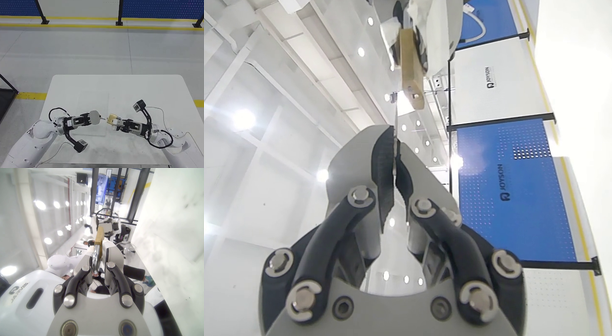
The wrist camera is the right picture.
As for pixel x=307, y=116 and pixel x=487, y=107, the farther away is pixel x=307, y=116.
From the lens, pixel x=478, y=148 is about 8.4 ft away.
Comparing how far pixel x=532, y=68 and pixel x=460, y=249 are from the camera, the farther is pixel x=532, y=68.
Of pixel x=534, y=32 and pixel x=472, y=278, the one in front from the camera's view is pixel x=472, y=278.
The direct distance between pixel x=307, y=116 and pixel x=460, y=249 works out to 12.3 ft.
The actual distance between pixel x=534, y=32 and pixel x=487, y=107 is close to 3.8 ft.
